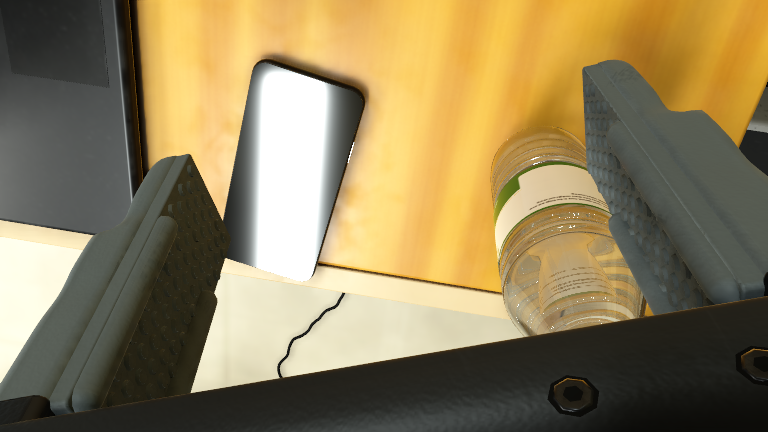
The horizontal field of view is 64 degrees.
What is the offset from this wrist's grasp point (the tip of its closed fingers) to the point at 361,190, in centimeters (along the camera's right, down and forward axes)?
(-1.7, -0.3, 26.2)

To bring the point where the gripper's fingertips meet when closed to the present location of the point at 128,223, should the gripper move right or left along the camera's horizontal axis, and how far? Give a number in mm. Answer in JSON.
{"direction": "left", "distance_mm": 55}

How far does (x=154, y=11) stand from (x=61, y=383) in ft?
1.08

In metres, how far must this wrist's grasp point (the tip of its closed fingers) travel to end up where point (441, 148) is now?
0.25

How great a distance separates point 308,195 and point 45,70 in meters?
0.18

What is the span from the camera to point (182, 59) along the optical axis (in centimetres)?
38.4

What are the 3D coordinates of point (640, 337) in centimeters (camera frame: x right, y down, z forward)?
(2.7, 1.3, 6.3)

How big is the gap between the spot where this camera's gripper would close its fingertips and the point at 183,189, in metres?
0.05

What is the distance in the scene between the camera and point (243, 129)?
0.39 m

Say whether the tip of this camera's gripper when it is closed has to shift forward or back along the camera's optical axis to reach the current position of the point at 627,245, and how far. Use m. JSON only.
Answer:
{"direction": "back", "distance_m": 0.031}

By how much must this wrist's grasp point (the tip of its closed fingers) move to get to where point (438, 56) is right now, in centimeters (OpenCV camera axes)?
(3.1, -8.2, 21.4)

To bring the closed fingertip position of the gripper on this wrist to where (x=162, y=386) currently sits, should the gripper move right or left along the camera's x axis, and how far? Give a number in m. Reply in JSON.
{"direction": "left", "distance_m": 0.044}

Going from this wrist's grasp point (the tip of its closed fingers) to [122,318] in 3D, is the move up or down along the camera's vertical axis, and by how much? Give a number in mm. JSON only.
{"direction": "down", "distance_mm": 32}

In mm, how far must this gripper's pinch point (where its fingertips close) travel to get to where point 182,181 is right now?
50

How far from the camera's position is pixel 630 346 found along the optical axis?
0.06 meters

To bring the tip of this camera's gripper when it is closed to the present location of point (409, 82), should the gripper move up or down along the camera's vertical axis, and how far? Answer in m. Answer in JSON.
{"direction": "up", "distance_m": 0.068}

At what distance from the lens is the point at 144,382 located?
0.11m

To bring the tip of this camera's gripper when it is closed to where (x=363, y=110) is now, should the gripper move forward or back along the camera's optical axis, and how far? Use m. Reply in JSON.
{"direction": "forward", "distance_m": 0.229}

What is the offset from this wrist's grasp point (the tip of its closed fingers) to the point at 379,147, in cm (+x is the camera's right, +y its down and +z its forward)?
(-0.5, -3.1, 24.6)

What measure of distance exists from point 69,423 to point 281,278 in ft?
1.27
